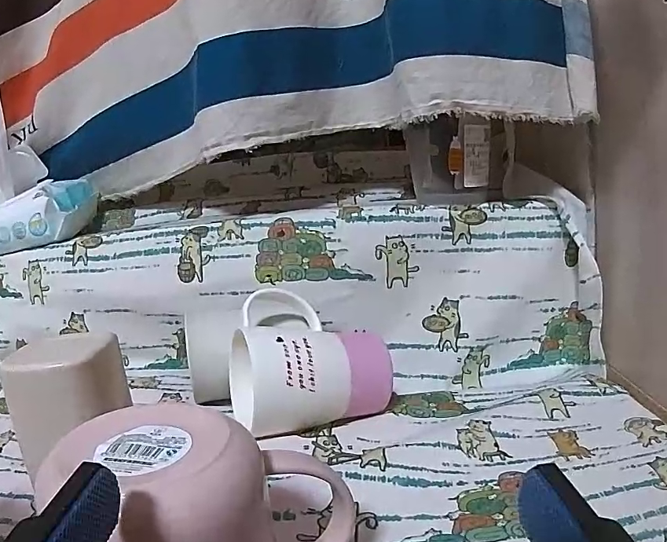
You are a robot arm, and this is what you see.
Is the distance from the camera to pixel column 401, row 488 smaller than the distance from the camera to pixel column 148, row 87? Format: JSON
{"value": true}

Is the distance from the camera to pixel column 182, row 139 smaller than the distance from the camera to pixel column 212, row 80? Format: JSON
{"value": false}

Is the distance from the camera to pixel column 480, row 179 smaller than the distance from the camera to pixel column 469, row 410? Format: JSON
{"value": false}

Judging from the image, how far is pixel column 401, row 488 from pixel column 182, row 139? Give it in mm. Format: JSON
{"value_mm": 407}

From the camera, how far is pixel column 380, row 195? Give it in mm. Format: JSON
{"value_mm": 535}

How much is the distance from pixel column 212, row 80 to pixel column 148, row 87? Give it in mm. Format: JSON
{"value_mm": 115}

